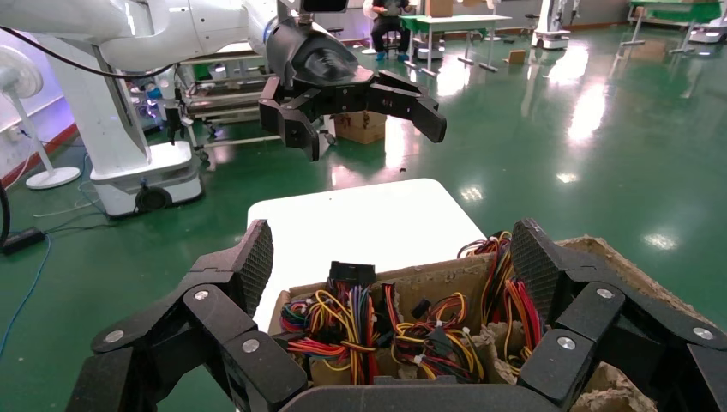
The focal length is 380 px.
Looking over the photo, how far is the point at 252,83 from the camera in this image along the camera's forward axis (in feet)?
9.16

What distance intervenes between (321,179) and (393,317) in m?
2.03

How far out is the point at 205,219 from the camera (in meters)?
2.04

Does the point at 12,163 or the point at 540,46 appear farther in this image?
the point at 540,46

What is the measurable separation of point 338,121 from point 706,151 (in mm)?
2592

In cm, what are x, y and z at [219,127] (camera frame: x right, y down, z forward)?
(-121.9, -68.9, 310.8)

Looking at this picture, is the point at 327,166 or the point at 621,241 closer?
the point at 621,241

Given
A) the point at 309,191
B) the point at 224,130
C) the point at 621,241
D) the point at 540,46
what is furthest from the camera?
the point at 540,46

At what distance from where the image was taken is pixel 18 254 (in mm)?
1829

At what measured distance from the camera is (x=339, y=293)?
1.291ft

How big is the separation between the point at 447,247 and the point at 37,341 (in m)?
1.59

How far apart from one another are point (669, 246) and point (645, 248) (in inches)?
4.69

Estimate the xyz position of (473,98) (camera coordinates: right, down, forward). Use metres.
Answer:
(1.026, -1.067, 3.561)

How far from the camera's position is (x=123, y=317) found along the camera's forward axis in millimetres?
1495

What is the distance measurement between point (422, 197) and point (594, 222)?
4.624ft

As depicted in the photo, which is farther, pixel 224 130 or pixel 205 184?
pixel 224 130

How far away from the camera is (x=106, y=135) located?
6.032 feet

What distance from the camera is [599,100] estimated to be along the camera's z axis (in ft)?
11.23

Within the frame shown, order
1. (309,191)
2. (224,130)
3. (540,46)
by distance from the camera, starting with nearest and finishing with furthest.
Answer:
(309,191), (224,130), (540,46)

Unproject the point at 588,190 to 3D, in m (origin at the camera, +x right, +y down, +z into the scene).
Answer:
(1.309, -0.113, 2.188)

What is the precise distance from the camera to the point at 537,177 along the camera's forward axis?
2.33 m

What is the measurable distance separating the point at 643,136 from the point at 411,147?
5.770ft

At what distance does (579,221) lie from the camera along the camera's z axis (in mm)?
1955
